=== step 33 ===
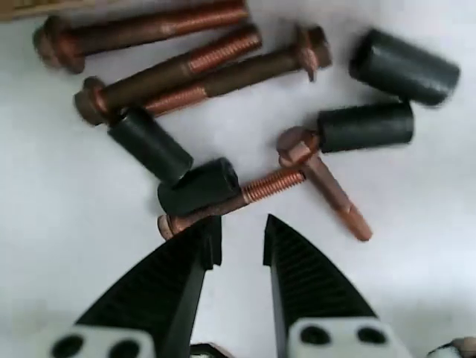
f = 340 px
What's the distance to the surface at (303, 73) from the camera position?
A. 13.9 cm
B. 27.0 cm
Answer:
A
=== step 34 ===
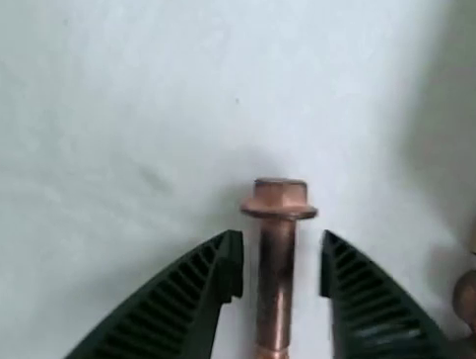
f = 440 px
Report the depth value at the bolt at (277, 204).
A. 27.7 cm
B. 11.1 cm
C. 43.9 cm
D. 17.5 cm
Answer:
B
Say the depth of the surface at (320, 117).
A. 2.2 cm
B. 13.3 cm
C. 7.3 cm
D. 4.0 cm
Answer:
B
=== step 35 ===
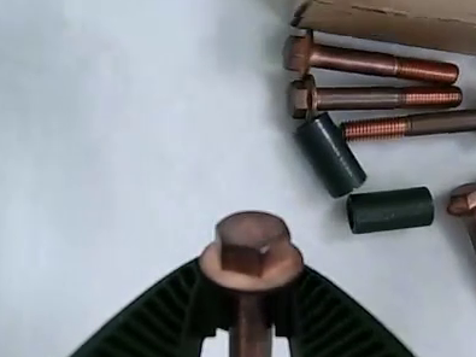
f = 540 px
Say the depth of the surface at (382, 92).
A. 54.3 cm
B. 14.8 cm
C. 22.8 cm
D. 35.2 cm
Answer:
C
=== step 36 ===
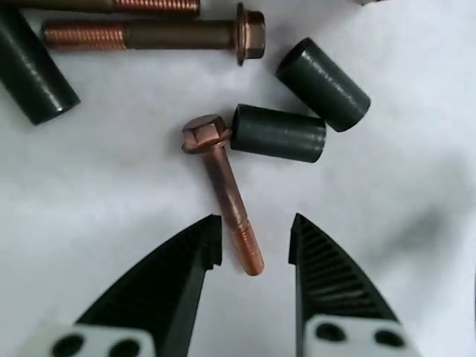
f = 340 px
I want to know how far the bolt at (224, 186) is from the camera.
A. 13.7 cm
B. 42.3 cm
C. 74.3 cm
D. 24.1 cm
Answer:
A
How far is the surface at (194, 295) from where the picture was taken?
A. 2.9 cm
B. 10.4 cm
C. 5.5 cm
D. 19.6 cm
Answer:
B
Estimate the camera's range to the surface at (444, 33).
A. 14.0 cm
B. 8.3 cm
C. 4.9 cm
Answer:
A
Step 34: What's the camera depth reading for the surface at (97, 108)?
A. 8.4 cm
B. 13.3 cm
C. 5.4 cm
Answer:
B
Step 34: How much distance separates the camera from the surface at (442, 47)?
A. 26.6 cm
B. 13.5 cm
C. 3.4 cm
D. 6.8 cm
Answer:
B
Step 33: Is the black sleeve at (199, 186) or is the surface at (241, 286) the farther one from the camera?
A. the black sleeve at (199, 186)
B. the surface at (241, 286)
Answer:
B
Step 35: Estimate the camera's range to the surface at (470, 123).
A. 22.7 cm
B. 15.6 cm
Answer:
A
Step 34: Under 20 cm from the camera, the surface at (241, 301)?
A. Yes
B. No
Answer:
A
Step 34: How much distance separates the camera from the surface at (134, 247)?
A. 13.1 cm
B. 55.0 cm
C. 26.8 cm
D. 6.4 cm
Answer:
A
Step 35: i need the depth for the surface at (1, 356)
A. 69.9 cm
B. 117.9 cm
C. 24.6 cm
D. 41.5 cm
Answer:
C
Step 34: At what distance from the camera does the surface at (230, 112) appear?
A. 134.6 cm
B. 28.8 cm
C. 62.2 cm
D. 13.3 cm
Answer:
D
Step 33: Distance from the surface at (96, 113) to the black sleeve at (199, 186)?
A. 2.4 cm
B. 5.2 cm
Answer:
B
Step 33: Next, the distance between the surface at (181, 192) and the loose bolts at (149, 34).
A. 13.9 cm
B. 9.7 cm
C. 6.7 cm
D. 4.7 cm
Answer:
C
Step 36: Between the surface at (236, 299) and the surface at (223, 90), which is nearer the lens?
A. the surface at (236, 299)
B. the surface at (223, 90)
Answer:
B
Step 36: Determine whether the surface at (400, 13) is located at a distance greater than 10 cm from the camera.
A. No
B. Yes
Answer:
B
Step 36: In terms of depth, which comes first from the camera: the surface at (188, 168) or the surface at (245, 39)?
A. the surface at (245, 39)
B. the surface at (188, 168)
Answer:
A
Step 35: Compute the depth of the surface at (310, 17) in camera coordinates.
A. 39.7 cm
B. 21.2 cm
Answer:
B
